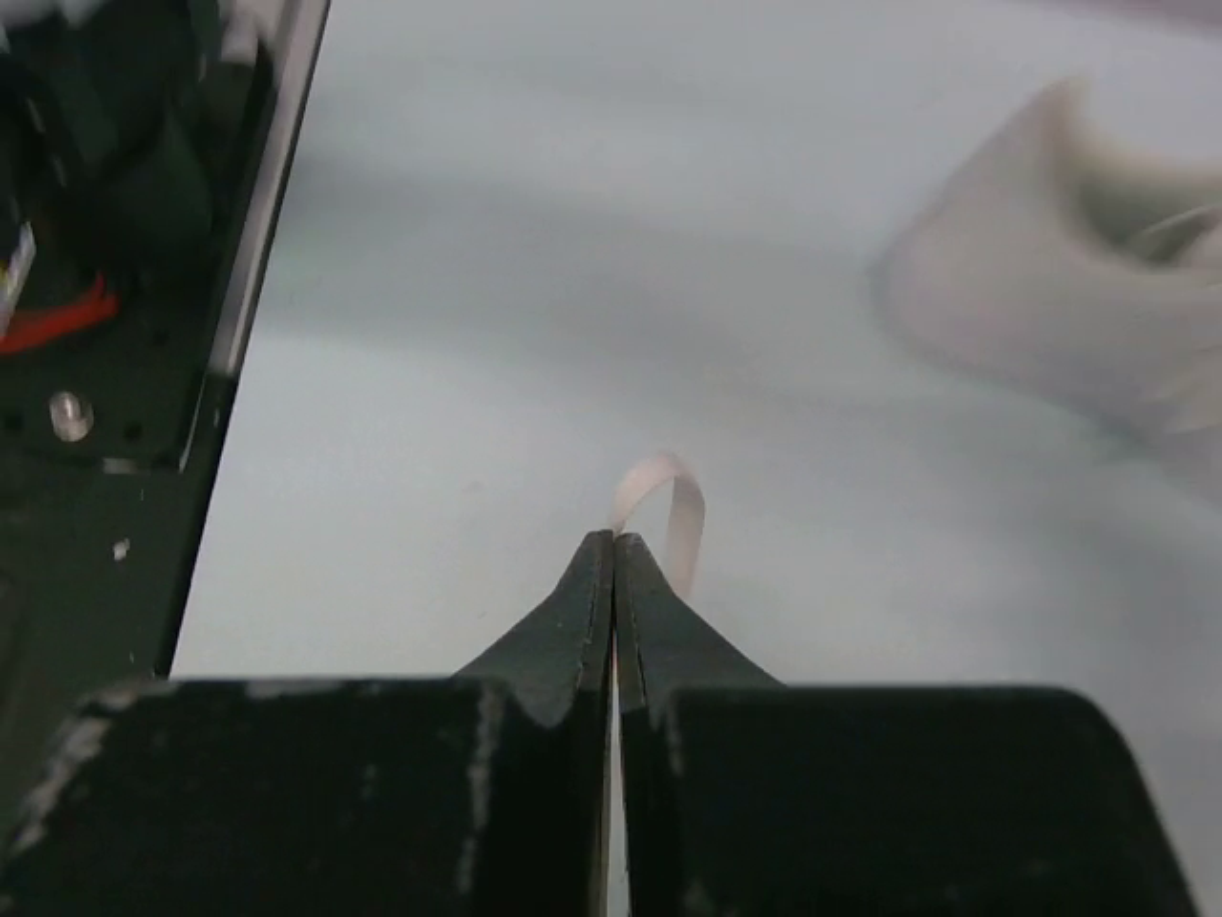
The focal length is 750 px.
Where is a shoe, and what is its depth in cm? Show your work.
Position in the image: (1058, 272)
Edges: (1043, 397), (1160, 162)
Size in the image = √((1160 − 1043)² + (397 − 162)²) = 263 px
Actual size ≈ 10.6 cm
Depth = focal length × actual size / size in the image = 750 × 10.6 / 263 = 30.2 cm
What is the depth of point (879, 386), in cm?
33.5
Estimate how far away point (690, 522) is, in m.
0.299
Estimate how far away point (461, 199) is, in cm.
33.4
